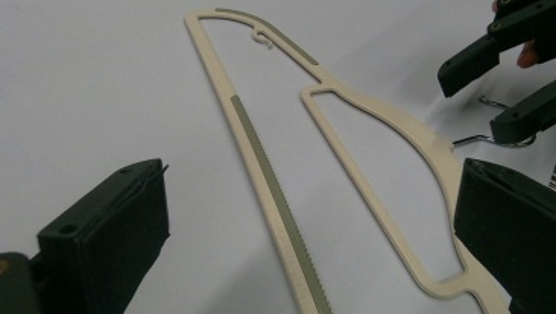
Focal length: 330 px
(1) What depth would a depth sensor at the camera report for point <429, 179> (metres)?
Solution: 0.190 meters
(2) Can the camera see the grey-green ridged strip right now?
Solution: yep
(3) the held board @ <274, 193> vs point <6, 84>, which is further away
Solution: no held board in view
